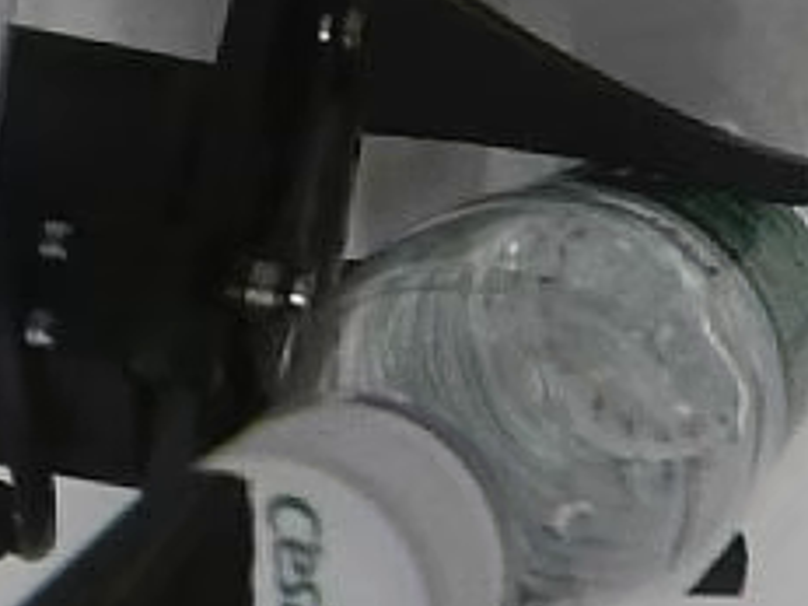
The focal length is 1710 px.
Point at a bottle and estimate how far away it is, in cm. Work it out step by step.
Pixel: (550, 397)
Edges: (416, 229), (625, 598)
Span in the image = sqrt((625 - 416)^2 + (598 - 229)^2) = 424 px
Real span: about 5.2 cm
Depth = focal length * real span / span in the image = 1710 * 5.2 / 424 = 21.0 cm
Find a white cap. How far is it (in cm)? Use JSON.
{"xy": [379, 590], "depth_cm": 14.4}
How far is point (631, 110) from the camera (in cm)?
24.5
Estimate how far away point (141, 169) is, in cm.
22.7
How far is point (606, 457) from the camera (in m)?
0.20
